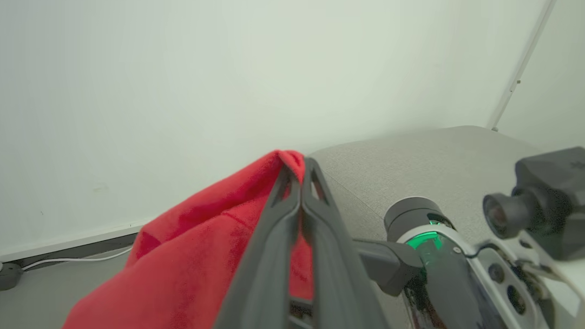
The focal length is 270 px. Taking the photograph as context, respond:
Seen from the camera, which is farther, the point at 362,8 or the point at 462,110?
the point at 462,110

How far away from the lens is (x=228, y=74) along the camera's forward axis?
608mm

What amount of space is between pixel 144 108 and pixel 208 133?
158mm

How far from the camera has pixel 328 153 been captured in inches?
26.55

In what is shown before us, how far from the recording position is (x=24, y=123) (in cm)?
44.2

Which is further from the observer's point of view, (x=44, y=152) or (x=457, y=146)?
(x=457, y=146)

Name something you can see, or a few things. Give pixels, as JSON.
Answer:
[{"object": "red peak", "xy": [300, 169]}]

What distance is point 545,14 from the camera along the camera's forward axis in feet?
3.393

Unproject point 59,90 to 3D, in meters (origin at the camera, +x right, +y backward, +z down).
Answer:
(-0.416, -0.447, -0.132)

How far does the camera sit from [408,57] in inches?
36.63

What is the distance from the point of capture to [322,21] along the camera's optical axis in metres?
0.672

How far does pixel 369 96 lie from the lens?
36.51 inches

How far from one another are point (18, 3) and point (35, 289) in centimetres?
55.7

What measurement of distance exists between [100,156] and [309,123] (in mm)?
555

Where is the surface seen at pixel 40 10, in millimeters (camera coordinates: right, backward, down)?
(-397, -379, -243)

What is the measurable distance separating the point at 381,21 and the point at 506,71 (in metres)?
0.856

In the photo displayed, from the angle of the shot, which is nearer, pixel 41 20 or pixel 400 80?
pixel 41 20

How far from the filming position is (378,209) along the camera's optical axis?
1.703ft
